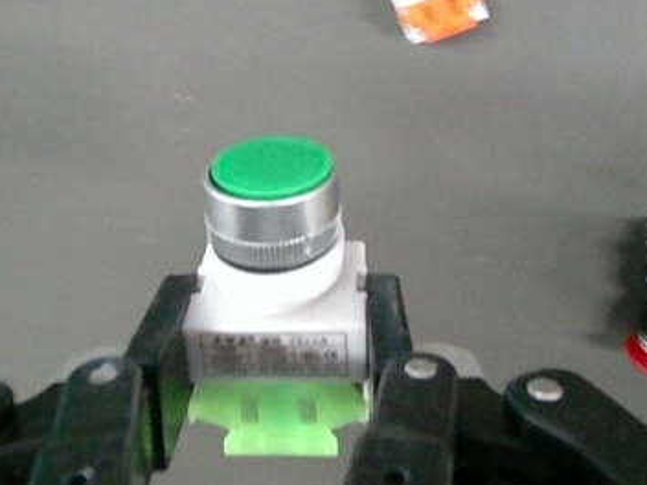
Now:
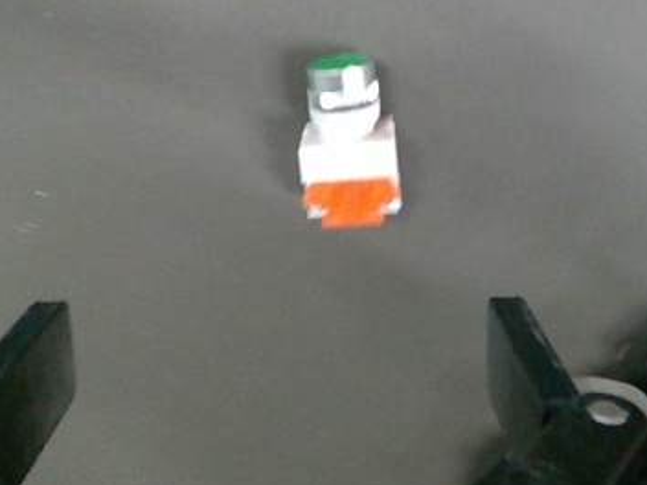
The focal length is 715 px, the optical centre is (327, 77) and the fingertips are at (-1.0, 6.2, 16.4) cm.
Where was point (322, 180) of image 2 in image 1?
[413, 3]
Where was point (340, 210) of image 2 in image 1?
[437, 26]
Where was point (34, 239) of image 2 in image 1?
[186, 143]
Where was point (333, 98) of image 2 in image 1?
out of view
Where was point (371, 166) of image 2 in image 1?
out of view
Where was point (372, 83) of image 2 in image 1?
out of view
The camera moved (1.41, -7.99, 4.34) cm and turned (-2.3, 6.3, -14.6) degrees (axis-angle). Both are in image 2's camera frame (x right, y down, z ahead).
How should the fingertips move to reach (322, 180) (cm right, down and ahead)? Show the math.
Match in image 1: (413, 3)
Lens distortion: small
Without the rotation = (413, 3) rotated by (2.3, -6.3, 14.6) degrees = (354, -11)
Parallax in y = -11 - 180 = -191 px
Pixels from centre = -11 - 77 = -88 px
Depth = (focal length × move down - pixels from centre × move ahead) / parallax = (715 × (-7.99) - (-88) × 4.34) / (-191) = (-5712.85 - (-381.92)) / (-191) = -5330.93 / (-191) = 27.9 cm
Right of the camera = (x - centre x) × depth / focal length = (322 - 327) × 27.9 / 715 = -0.2 cm
Down from the camera = (y - centre y) × depth / focal length = (180 - 77) × 27.9 / 715 = 4.0 cm
From the fingertips = (right, down, depth) - fingertips = (-0.2, 4.0, 27.9) - (-1.0, 6.2, 16.4) = (0.8, -2.2, 11.5) cm
Between the fingers? no
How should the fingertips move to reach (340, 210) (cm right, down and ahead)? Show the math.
Match in image 1: (437, 26)
Lens distortion: small
Without the rotation = (437, 26) rotated by (2.3, -6.3, 14.6) degrees = (371, 17)
Parallax in y = 17 - 210 = -193 px
Pixels from centre = 17 - 77 = -60 px
Depth = (focal length × move down - pixels from centre × move ahead) / parallax = (715 × (-7.99) - (-60) × 4.34) / (-193) = (-5712.85 - (-260.4)) / (-193) = -5452.45 / (-193) = 28.3 cm
Right of the camera = (x - centre x) × depth / focal length = (340 - 327) × 28.3 / 715 = 0.5 cm
Down from the camera = (y - centre y) × depth / focal length = (210 - 77) × 28.3 / 715 = 5.3 cm
From the fingertips = (right, down, depth) - fingertips = (0.5, 5.3, 28.3) - (-1.0, 6.2, 16.4) = (1.5, -0.9, 11.9) cm
Between the fingers? no
